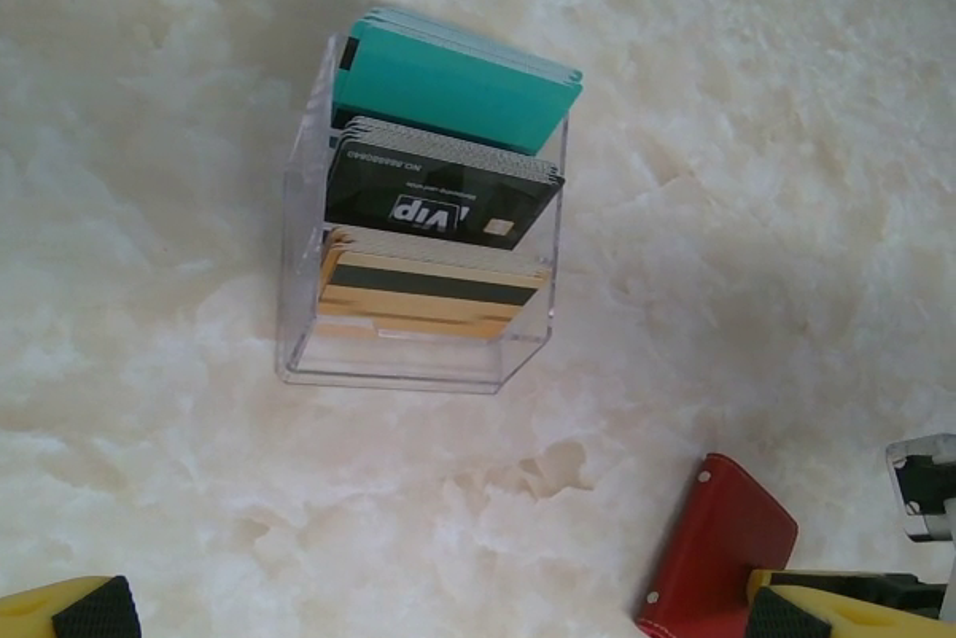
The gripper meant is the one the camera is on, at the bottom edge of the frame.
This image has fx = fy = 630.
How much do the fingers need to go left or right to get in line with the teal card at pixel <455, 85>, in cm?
0.5 right
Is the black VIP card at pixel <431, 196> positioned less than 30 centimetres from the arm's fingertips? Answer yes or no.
yes
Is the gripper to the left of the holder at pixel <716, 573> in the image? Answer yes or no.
yes
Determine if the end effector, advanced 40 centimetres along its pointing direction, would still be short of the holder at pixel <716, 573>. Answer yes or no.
no
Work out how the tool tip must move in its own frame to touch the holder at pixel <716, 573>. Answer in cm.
14.6 right, 16.3 down and 18.4 forward
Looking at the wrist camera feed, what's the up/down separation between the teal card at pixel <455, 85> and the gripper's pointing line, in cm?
7.0 up
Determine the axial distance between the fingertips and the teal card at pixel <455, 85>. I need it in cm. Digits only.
18.6
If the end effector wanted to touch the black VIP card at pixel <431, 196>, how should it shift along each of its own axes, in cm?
0.4 left, 3.1 up and 17.7 forward
